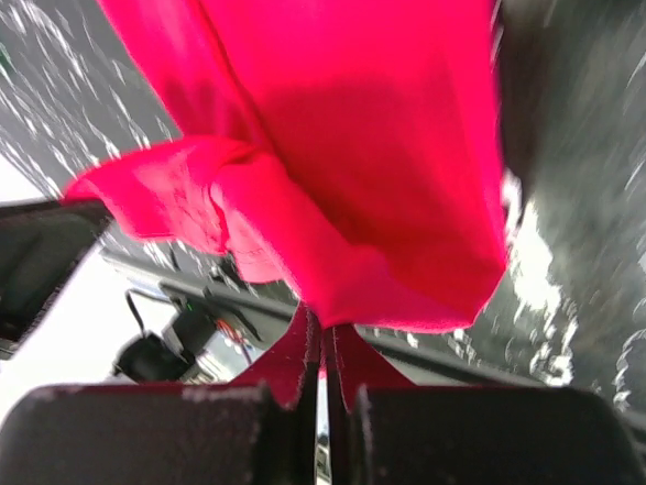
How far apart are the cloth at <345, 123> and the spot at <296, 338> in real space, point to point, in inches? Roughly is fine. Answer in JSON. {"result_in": 5}
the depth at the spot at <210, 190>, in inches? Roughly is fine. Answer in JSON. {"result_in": 7}
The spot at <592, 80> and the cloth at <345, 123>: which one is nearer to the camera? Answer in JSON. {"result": "spot at <592, 80>"}
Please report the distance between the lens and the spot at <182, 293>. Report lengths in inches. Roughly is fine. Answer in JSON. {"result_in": 25}
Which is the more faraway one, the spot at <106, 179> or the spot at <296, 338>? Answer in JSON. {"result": "spot at <106, 179>"}
